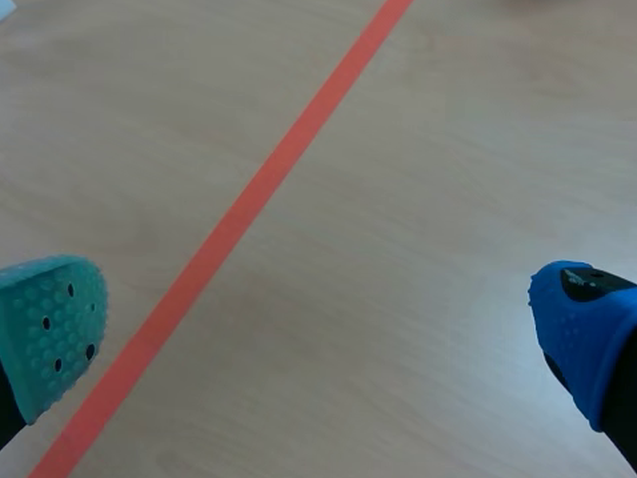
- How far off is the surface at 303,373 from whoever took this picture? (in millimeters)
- 288 mm.
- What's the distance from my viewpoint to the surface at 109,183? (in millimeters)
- 386 mm.
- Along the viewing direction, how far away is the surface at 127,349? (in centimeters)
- 31.9 cm.
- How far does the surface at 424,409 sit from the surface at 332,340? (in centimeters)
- 6.4 cm.
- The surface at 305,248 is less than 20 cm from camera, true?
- No.
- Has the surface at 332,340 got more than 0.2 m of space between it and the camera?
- Yes.
